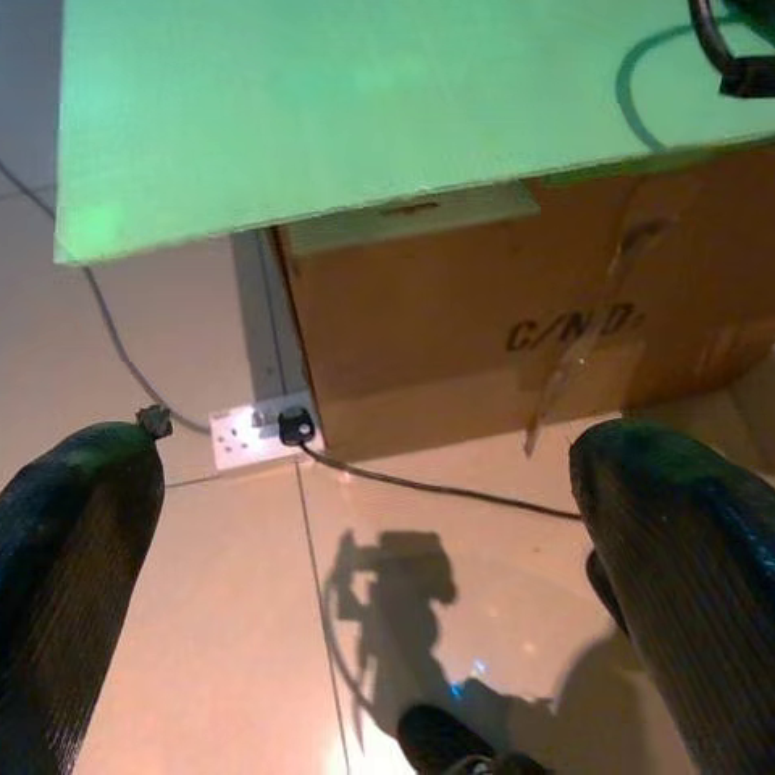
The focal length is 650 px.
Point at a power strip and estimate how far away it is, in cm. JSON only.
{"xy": [244, 431], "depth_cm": 80.8}
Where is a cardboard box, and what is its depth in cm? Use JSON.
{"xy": [420, 335], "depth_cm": 54.1}
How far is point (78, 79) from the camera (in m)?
0.313
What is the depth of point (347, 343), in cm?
53.6
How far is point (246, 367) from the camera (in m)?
0.856
